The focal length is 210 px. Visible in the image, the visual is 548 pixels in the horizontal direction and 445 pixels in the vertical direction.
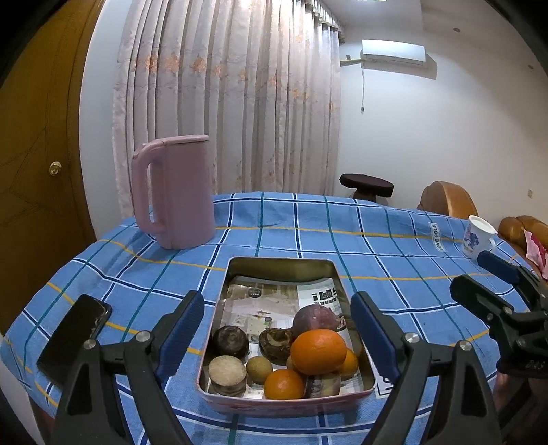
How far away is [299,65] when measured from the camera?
137.6cm

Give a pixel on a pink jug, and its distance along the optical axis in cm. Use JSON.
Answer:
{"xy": [175, 192], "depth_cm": 34.4}

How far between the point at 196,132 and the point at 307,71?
1353 mm

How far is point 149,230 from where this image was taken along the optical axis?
12.79 inches

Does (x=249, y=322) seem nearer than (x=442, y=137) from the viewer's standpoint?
Yes

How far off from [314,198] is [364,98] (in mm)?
2463

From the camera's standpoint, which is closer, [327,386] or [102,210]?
[327,386]

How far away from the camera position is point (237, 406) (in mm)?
123

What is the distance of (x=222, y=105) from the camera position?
1067 millimetres

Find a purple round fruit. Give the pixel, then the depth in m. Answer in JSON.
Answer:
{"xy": [315, 320], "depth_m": 0.195}

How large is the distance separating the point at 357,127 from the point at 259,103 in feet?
5.240

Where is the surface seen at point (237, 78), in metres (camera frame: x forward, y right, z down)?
(1.009, -0.235, -0.963)

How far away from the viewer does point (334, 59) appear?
1.771m

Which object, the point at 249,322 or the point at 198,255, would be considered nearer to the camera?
the point at 249,322

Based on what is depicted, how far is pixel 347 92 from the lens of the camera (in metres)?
2.118

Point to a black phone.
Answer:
(73,337)

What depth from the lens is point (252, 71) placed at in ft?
3.497

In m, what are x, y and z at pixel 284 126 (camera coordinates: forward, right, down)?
(1.486, 0.069, -0.850)

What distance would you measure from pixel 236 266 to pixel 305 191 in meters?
1.975

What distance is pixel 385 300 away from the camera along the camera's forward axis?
28.0cm

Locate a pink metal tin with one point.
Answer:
(356, 392)
